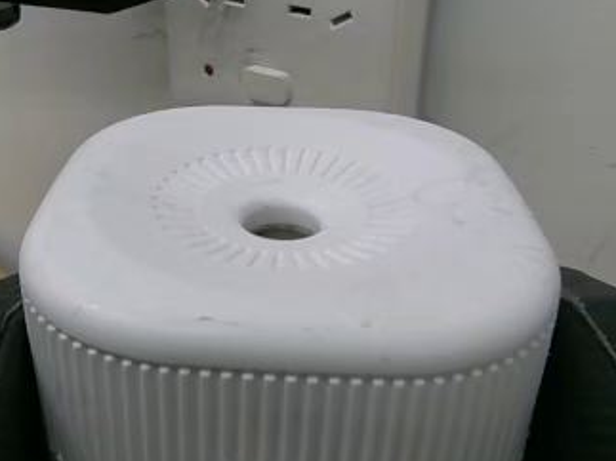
- the mosquito repellent heater near <285, 320> distance to camera: 0.066 metres
- farther one between the spot at pixel <462, 153> and the spot at pixel <370, 423>: the spot at pixel <462, 153>
- direct distance the spot at pixel <361, 414>–the mosquito repellent heater near <285, 320>: 0.011 metres
- the spot at pixel <288, 336> distance from viewpoint: 0.065 metres
- the spot at pixel <313, 269> depth (from camera): 0.074 metres
